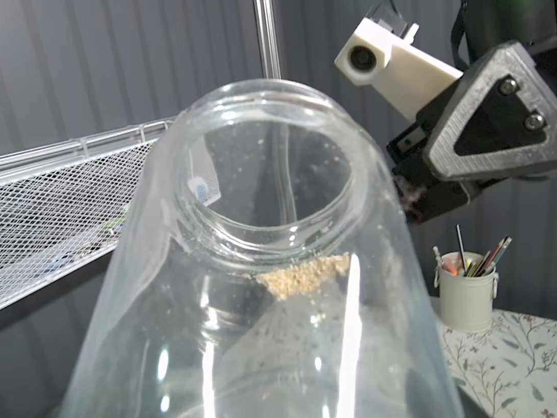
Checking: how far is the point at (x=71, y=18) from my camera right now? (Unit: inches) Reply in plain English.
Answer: The camera is separated from the point at (x=71, y=18) by 17.5 inches.
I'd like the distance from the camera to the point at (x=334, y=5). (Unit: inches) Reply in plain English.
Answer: The estimated depth of the point at (x=334, y=5) from the camera is 28.3 inches.
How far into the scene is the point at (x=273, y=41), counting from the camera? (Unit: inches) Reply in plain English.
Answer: Along the camera's viewing axis, the point at (x=273, y=41) is 31.5 inches out.
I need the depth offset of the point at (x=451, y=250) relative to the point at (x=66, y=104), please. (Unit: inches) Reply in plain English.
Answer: Along the optical axis, the point at (x=451, y=250) is offset behind the point at (x=66, y=104) by 13.3 inches.
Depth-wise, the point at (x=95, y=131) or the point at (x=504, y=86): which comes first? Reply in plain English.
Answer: Of the point at (x=95, y=131) and the point at (x=504, y=86), the camera is closer to the point at (x=504, y=86).
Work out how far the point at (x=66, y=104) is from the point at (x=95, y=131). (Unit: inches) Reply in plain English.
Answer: The segment joining the point at (x=66, y=104) and the point at (x=95, y=131) has a length of 2.0 inches.
